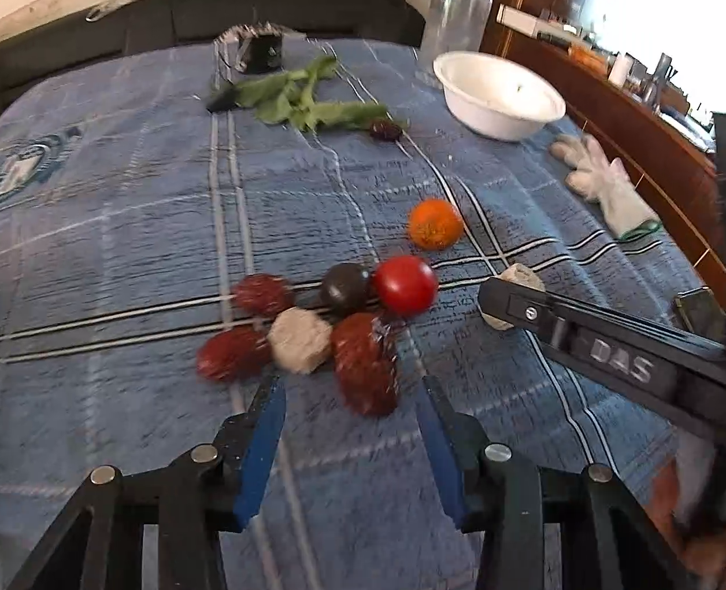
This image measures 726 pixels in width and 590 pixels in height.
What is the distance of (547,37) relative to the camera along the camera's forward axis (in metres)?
0.649

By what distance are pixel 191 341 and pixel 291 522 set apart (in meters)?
0.092

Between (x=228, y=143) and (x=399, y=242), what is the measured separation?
0.162 m

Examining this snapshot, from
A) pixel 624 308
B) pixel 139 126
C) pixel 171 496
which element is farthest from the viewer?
pixel 139 126

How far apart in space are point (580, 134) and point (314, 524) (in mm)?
518

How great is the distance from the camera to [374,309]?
0.584 ft

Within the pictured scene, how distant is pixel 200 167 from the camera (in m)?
0.225

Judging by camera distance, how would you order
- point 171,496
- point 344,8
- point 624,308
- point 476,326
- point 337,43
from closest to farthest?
point 171,496 → point 476,326 → point 624,308 → point 337,43 → point 344,8

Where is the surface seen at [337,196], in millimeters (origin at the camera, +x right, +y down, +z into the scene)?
(-16, -63, 223)

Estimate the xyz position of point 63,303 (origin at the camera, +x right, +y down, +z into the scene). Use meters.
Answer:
(-0.167, 0.006, 0.147)

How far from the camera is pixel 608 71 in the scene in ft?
1.819

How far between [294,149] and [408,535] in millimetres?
254

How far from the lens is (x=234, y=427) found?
9.0 cm

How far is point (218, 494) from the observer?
0.066 metres

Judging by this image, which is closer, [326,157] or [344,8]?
[326,157]

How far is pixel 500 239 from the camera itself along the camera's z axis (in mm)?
226

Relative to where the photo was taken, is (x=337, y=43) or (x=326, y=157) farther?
(x=337, y=43)

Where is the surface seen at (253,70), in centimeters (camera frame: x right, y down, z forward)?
(-13.0, -27.0, 35.3)

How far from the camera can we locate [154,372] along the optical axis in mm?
138

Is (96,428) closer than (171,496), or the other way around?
(171,496)

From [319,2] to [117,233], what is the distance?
3.927 ft

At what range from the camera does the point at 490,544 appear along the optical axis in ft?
0.170

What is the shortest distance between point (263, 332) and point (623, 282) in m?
0.253
